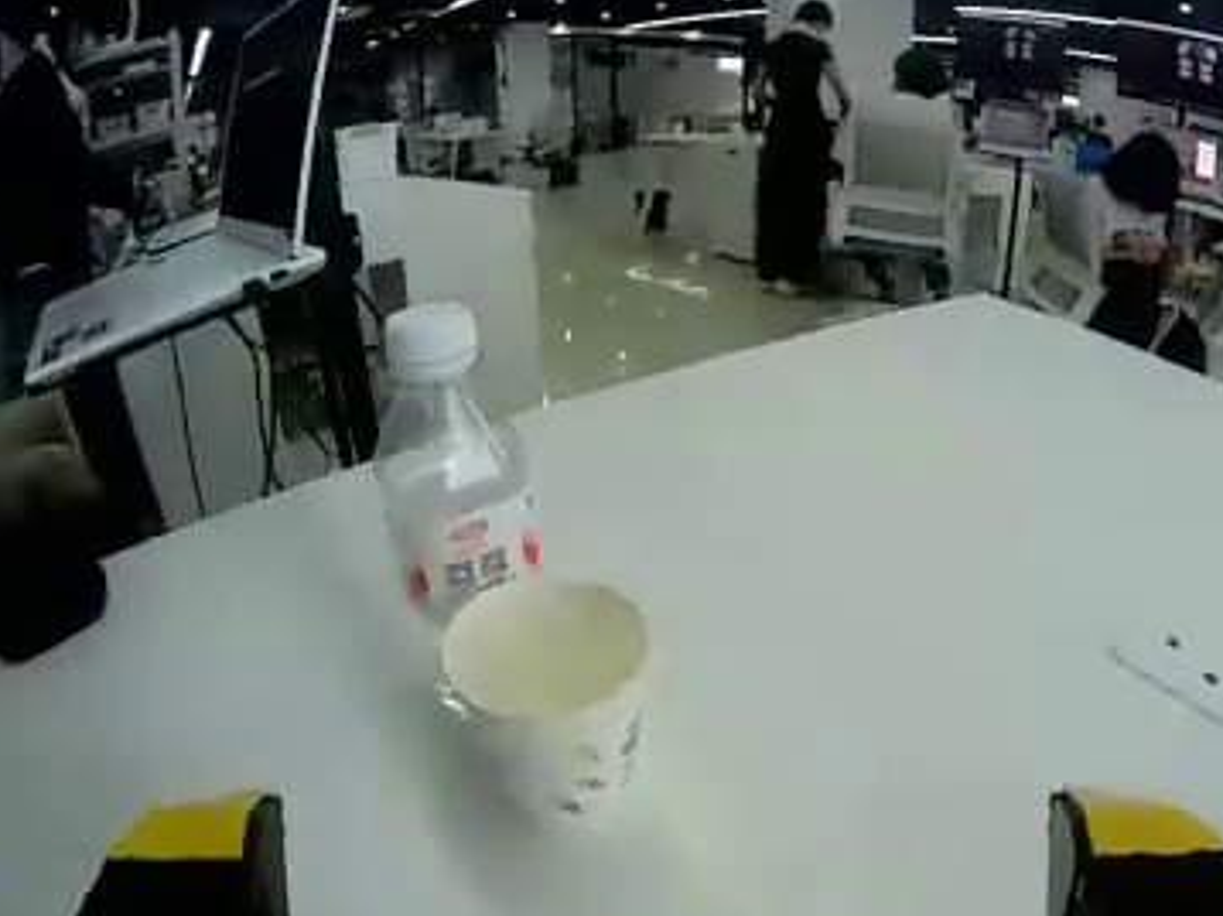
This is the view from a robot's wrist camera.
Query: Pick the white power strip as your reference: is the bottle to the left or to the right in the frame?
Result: left
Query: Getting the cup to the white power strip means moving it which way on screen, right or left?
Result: right
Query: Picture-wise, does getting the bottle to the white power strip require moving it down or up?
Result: down
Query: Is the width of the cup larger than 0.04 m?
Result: yes
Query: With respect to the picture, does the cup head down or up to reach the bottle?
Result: up
